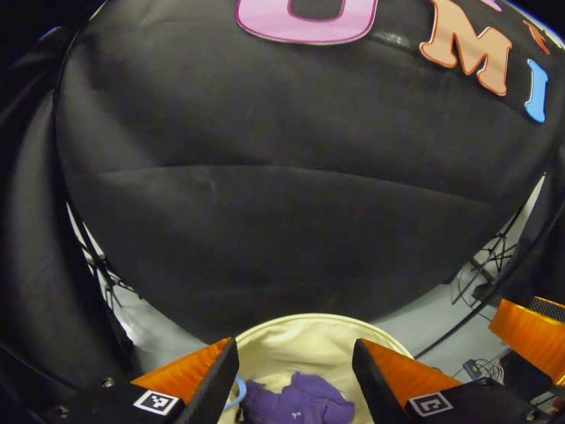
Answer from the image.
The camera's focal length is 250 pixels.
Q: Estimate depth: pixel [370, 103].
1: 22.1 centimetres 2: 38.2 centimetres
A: 2
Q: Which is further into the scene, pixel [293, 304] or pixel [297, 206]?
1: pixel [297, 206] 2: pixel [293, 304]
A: 2
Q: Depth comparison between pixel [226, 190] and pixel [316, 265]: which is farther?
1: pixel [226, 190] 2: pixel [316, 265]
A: 2
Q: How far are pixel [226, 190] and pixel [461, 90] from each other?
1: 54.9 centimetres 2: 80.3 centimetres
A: 1
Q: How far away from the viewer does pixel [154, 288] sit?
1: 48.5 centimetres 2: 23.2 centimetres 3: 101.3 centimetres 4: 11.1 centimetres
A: 1
